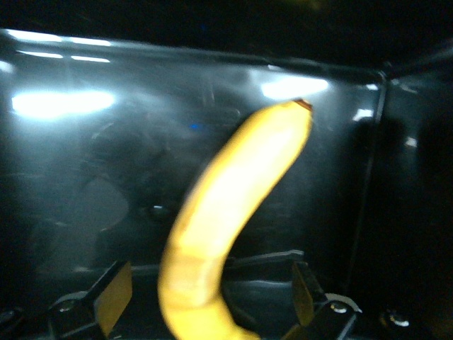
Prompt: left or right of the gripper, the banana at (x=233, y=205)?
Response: right

